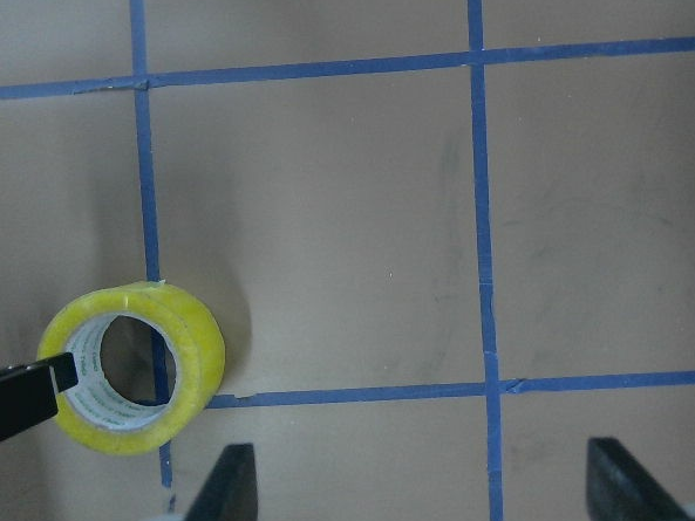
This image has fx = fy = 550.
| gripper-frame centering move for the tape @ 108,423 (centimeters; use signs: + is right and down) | -20, 8 |
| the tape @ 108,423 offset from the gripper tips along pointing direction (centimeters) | 20 |
